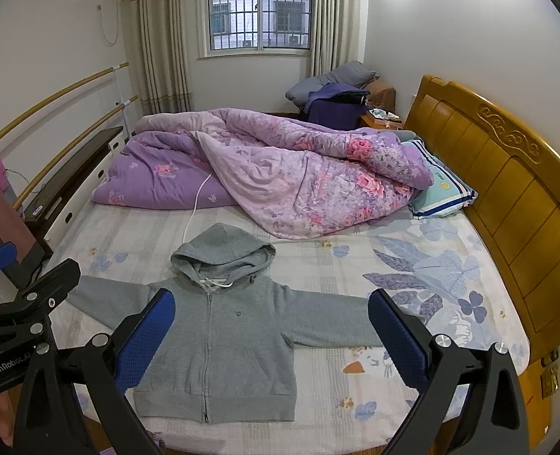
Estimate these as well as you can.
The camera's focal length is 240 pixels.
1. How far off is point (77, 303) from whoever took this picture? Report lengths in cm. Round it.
60 cm
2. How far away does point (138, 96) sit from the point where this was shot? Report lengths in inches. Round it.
101 in
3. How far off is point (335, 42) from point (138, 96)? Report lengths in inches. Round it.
109 in
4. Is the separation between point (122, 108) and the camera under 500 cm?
Yes
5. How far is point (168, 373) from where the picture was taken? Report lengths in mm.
510 mm
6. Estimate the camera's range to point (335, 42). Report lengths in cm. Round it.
226 cm
